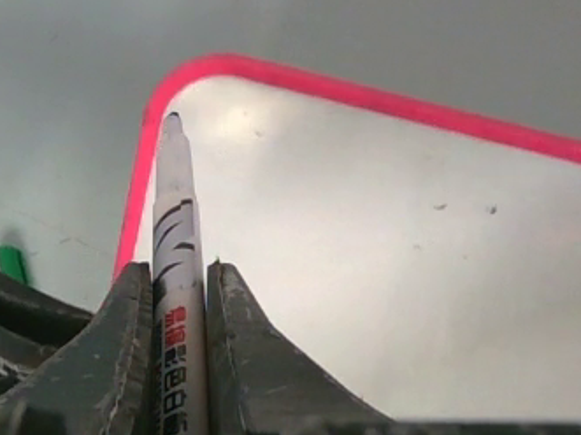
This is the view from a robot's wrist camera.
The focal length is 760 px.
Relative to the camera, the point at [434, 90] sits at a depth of 19.1 inches.
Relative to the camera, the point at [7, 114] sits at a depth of 17.0 inches.
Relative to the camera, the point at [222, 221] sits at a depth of 9.9 inches.
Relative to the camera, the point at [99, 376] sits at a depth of 3.4 inches.
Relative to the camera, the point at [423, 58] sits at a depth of 19.2 inches.
